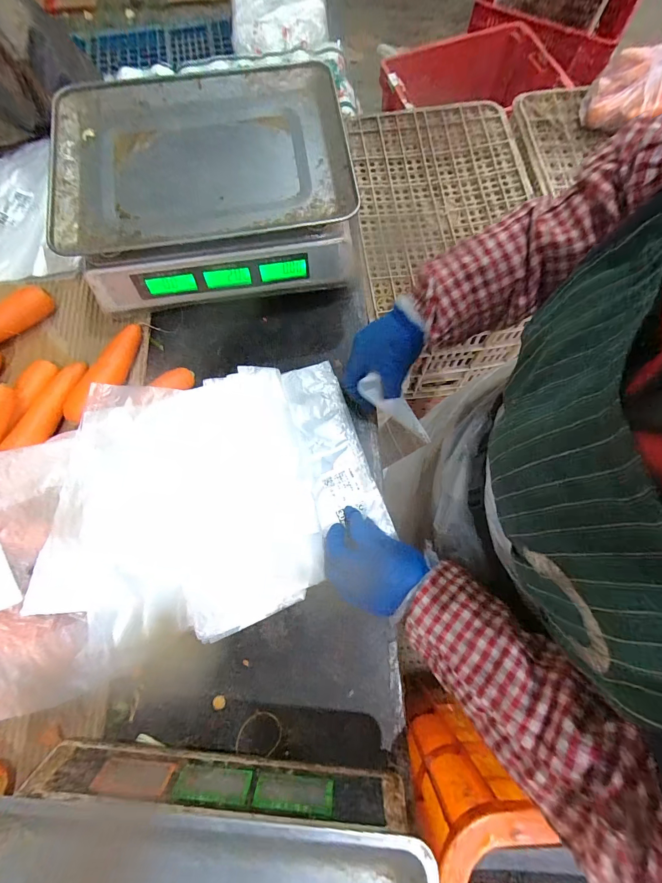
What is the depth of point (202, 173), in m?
0.381
